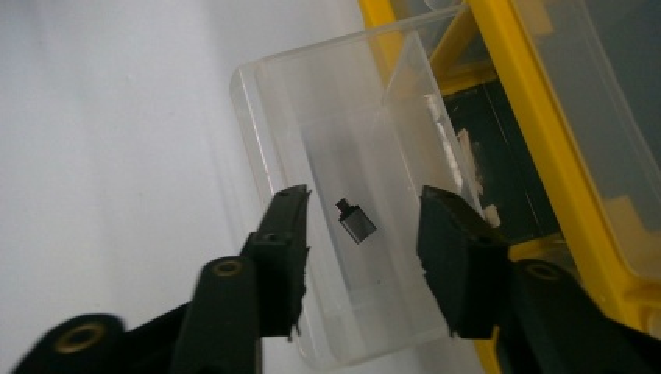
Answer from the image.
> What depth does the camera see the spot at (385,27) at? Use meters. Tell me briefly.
The distance from the camera to the spot at (385,27) is 0.140 m.
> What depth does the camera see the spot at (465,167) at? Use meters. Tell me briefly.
The distance from the camera to the spot at (465,167) is 0.113 m.
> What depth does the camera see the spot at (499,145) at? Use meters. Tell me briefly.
The distance from the camera to the spot at (499,145) is 0.212 m.
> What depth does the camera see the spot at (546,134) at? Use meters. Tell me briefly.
The distance from the camera to the spot at (546,134) is 0.115 m.
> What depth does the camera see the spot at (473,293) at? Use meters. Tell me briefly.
The distance from the camera to the spot at (473,293) is 0.076 m.
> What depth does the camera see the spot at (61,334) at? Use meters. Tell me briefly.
The distance from the camera to the spot at (61,334) is 0.055 m.
